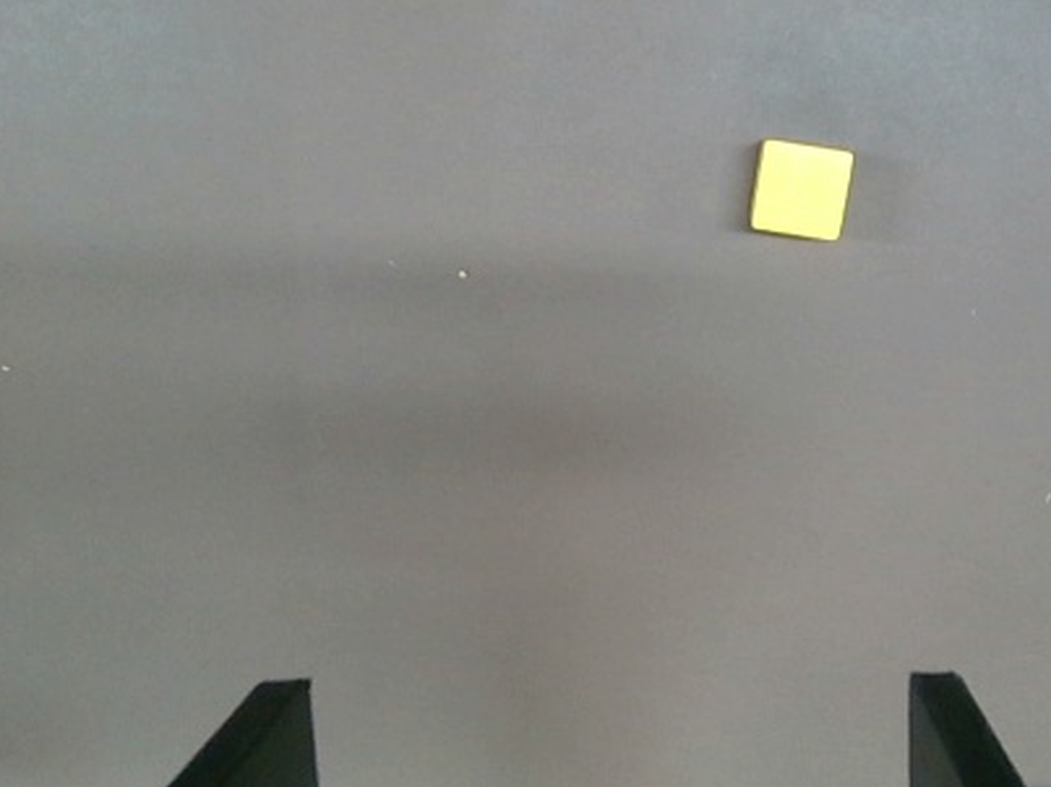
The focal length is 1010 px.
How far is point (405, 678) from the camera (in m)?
0.68
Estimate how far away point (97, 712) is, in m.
0.70
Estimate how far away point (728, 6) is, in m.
0.59
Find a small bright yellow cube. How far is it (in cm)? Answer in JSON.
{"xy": [804, 181], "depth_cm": 56.1}
